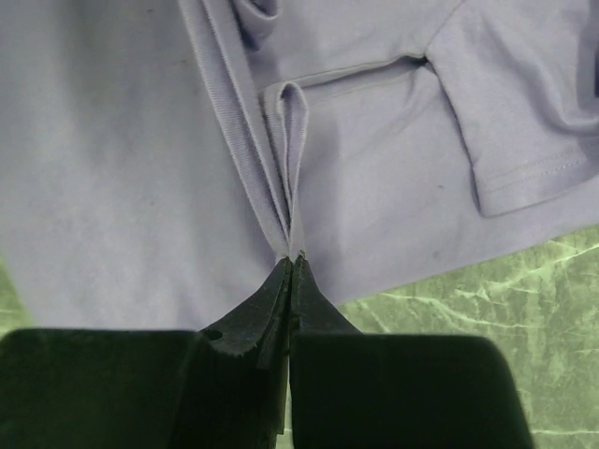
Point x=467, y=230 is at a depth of 20.3 centimetres.
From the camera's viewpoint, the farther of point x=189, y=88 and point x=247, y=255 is point x=247, y=255.
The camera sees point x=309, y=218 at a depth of 19.7 centimetres.
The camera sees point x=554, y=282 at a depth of 21.7 centimetres.
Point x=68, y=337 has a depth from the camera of 3.4 centimetres.
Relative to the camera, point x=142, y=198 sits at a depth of 18.5 centimetres.
